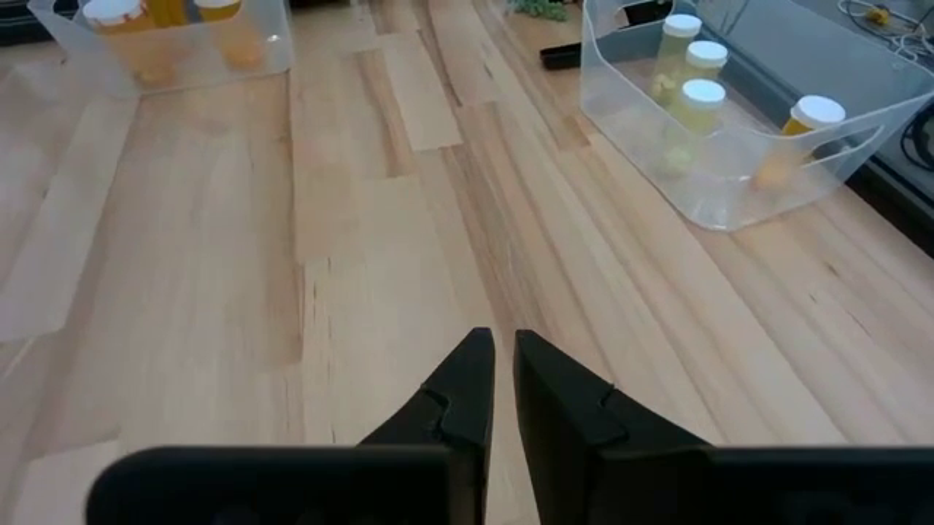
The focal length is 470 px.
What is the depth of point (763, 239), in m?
0.306
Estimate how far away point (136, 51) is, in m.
0.409
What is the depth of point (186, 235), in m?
0.324
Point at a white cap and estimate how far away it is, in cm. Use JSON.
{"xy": [682, 24], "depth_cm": 35.7}
